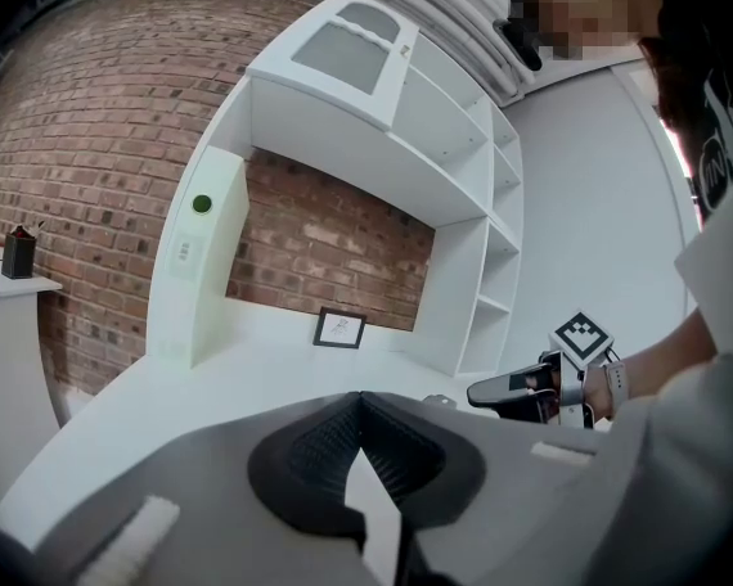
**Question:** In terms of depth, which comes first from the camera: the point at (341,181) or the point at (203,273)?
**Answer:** the point at (203,273)

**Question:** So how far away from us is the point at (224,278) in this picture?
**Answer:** about 14.7 inches

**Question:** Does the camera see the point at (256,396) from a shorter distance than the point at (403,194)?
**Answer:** yes

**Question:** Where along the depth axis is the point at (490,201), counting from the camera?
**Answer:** about 21.5 inches

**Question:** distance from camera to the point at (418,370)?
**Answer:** about 20.9 inches

